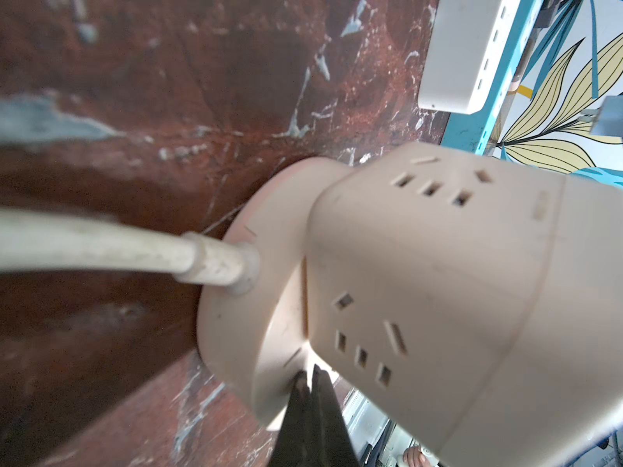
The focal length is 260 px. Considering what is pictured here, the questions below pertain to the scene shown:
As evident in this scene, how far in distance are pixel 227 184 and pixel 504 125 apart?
0.838 meters

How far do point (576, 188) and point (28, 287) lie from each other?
0.392 feet

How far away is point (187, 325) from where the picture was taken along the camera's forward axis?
84 millimetres

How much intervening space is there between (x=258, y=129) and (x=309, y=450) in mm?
81

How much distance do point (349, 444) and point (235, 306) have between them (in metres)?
0.043

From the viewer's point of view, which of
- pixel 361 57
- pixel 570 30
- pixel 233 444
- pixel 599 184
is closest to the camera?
pixel 599 184

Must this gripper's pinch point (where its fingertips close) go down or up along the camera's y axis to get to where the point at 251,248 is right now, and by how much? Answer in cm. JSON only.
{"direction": "up", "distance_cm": 4.6}

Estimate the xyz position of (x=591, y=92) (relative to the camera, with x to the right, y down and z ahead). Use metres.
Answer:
(0.599, -0.283, 0.559)

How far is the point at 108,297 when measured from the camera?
62mm

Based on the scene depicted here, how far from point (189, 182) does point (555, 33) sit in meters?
0.840

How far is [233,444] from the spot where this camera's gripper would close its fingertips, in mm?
79

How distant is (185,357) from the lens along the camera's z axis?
0.289 feet

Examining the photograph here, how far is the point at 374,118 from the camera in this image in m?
0.130

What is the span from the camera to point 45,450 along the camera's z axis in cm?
6.3

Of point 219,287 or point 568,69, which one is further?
point 568,69

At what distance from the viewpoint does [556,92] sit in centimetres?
59.5

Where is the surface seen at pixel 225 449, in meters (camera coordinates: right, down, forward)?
(-0.043, 0.102, 0.131)

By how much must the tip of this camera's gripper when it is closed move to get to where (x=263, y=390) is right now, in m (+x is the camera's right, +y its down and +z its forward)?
(-0.014, -0.006, -0.017)

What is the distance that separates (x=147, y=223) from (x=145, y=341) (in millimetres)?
34

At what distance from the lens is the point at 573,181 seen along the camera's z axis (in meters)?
0.064

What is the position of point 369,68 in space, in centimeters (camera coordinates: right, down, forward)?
(2.5, -6.6, 11.2)

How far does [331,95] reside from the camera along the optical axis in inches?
3.91

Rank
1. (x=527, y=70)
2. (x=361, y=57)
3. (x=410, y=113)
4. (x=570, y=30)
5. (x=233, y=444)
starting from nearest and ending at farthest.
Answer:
(x=361, y=57) < (x=233, y=444) < (x=410, y=113) < (x=570, y=30) < (x=527, y=70)

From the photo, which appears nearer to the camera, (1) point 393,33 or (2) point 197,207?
(2) point 197,207

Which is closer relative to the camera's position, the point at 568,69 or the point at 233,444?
the point at 233,444

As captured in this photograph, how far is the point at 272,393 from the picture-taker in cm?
8.3

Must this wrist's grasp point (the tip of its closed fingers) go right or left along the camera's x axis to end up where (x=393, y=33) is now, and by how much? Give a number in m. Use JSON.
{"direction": "right", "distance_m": 0.037}
